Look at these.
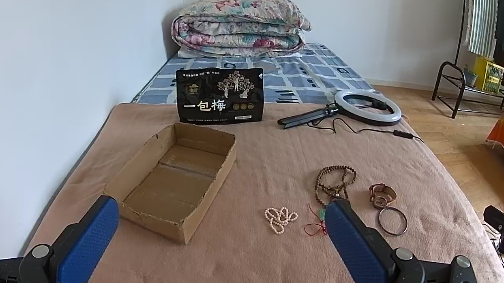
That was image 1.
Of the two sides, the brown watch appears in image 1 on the right.
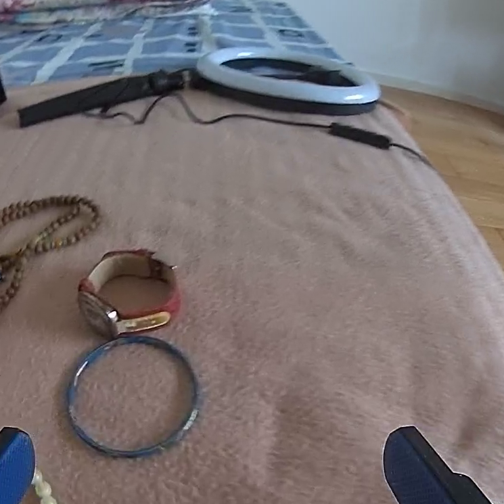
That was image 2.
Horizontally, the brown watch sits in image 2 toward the left.
